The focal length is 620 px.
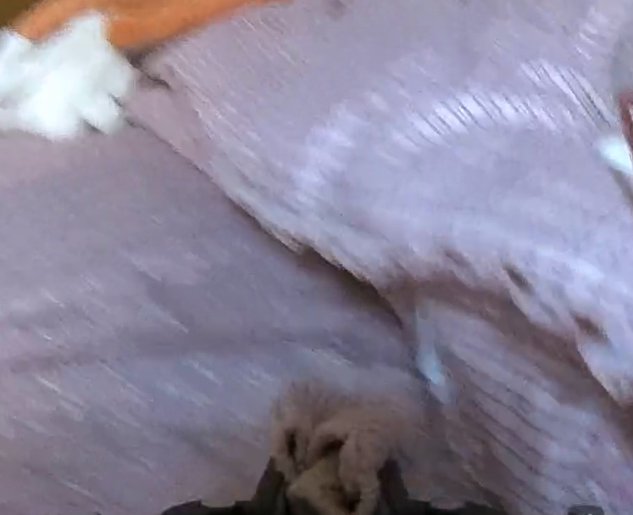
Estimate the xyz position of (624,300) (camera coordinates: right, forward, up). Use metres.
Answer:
(0.084, 0.159, -0.010)

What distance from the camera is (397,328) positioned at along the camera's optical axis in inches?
13.57

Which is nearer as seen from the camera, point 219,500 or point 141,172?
point 219,500

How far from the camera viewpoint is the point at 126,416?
0.293 m

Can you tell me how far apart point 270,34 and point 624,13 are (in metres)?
0.464

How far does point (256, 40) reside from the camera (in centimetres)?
73.4

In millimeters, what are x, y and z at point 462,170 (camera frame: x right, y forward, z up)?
(57, 245, 35)

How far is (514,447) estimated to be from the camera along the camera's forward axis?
0.666ft

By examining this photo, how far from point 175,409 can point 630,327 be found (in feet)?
0.704

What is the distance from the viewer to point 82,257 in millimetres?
463

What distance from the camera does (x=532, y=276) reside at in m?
0.180

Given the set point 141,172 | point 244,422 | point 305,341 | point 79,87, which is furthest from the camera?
point 79,87

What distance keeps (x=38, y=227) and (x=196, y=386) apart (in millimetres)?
298

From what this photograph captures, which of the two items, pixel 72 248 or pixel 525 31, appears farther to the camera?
pixel 72 248

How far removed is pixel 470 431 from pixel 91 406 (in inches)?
7.34

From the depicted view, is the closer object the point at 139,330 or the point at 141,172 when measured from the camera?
the point at 139,330

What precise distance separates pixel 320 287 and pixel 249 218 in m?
0.131

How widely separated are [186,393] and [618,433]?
210 mm

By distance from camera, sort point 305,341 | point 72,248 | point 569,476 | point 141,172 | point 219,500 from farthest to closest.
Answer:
point 141,172 > point 72,248 > point 305,341 > point 219,500 > point 569,476

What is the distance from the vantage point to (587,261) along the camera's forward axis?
17.3cm

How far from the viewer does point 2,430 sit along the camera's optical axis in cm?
28.6

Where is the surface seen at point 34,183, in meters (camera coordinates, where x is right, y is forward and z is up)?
(-0.310, 0.653, 0.087)

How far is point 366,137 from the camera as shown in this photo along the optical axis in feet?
1.007
